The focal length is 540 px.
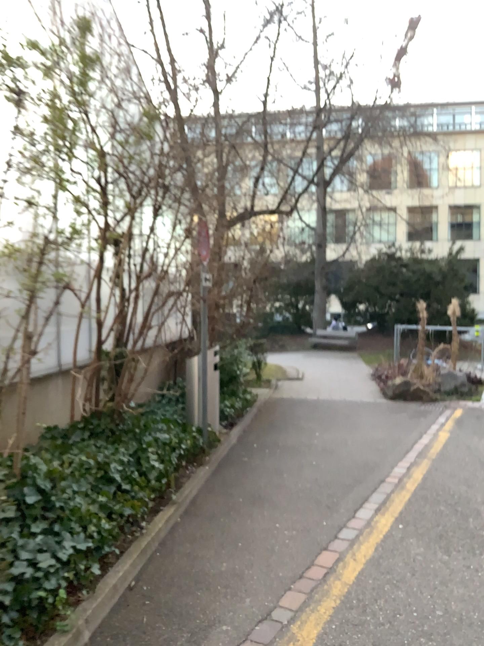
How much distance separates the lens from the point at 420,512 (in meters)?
3.94

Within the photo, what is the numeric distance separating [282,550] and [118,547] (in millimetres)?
995

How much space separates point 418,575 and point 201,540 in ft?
4.32

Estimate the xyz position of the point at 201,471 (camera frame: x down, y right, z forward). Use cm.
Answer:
(134, -34, 465)

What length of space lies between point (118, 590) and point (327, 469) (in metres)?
2.53

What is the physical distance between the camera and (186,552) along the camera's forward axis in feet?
10.7

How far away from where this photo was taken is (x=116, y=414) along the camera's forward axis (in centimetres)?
465

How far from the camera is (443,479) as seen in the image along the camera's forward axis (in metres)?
4.59

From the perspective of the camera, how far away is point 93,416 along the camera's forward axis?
14.8ft

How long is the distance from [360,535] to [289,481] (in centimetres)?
105

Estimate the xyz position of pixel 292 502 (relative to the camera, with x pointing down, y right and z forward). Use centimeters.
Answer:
(142, 39, 412)

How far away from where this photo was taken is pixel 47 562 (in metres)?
2.49

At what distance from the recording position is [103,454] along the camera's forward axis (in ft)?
12.7

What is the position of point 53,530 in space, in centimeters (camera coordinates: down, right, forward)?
(107, -94, 271)

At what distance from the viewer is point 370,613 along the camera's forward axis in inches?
106

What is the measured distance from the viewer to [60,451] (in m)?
3.81
